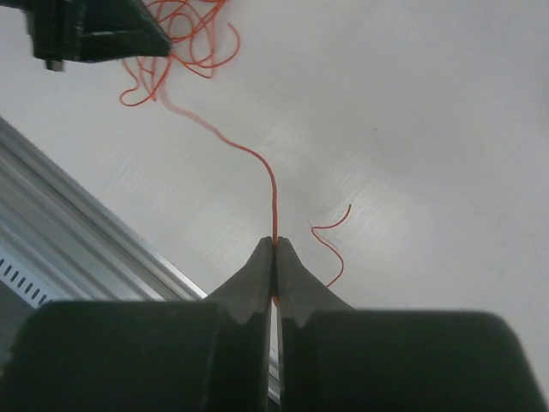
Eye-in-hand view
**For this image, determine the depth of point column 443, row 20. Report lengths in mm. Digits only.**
317

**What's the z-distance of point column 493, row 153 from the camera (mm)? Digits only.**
329

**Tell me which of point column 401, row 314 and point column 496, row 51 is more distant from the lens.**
point column 496, row 51

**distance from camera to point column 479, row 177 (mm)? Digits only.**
334

